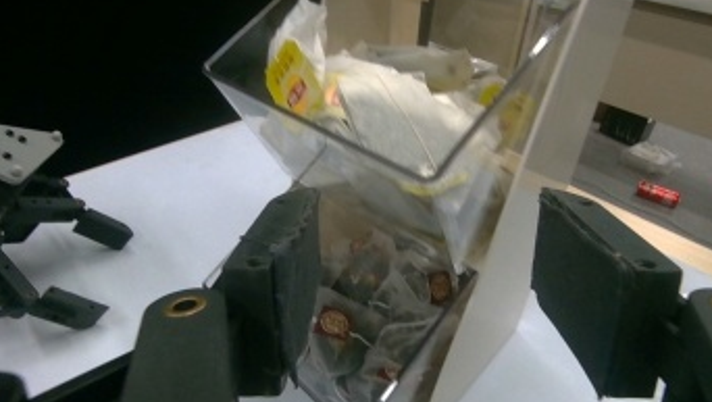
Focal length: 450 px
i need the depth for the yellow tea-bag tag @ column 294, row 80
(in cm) Its depth is about 18.7 cm.
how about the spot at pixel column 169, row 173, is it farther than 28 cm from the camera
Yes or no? Yes.
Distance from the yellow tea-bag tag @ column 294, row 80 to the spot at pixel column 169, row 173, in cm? The distance is about 35.2 cm.
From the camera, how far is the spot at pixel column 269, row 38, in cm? Looks like 22.0 cm.
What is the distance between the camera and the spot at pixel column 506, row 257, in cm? About 22.9 cm.
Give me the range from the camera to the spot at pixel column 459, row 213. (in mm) Around 177 mm.
